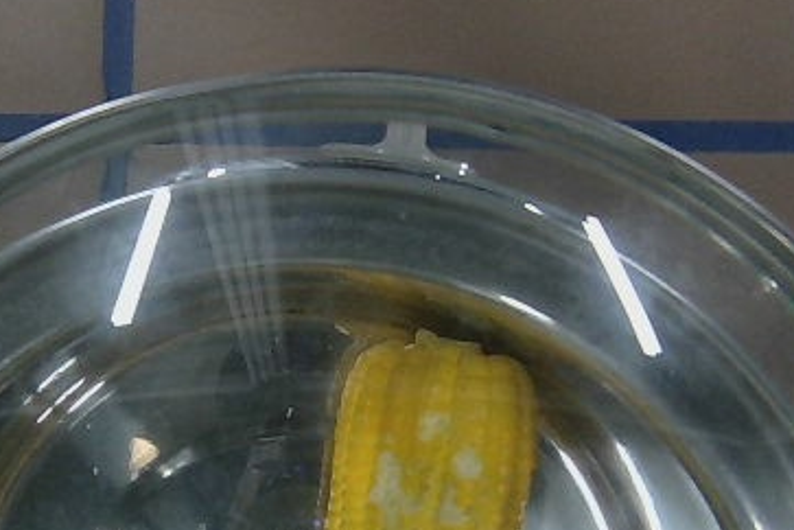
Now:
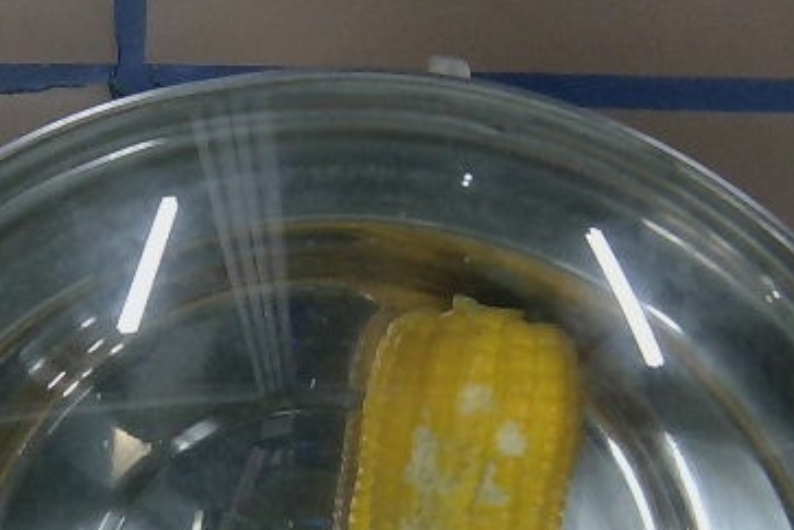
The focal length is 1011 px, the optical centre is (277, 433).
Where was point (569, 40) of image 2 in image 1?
[530, 86]
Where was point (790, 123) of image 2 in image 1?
[740, 162]
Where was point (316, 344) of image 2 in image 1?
[289, 376]
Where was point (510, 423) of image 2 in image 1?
[467, 448]
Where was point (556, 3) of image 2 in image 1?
[517, 52]
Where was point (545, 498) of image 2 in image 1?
[502, 517]
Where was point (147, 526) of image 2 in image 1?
out of view
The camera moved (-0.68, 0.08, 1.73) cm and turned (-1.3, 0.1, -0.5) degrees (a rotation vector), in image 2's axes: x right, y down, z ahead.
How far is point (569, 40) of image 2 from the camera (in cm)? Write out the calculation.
Same point in image 1: (530, 86)
Lens distortion: small
Corrected for the turn = (530, 86) rotated by (1.3, -0.1, 0.5) degrees = (533, 63)
Parallax in x = 533 - 569 = -36 px
Pixels from centre = 533 - 277 = 256 px
Depth = (focal length · move right - pixels from centre · move ahead) / parallax = (1011 · (-0.68) - 256 · 1.73) / (-36) = (-687.48 - 442.88) / (-36) = -1130.36 / (-36) = 31.4 cm
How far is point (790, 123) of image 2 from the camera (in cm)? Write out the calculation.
Same point in image 1: (740, 162)
Lens distortion: small
Corrected for the turn = (740, 162) rotated by (1.3, -0.1, 0.5) degrees = (743, 142)
Parallax in x = 743 - 790 = -47 px
Pixels from centre = 743 - 277 = 466 px
Depth = (focal length · move right - pixels from centre · move ahead) / parallax = (1011 · (-0.68) - 466 · 1.73) / (-47) = (-687.48 - 806.18) / (-47) = -1493.66 / (-47) = 31.8 cm
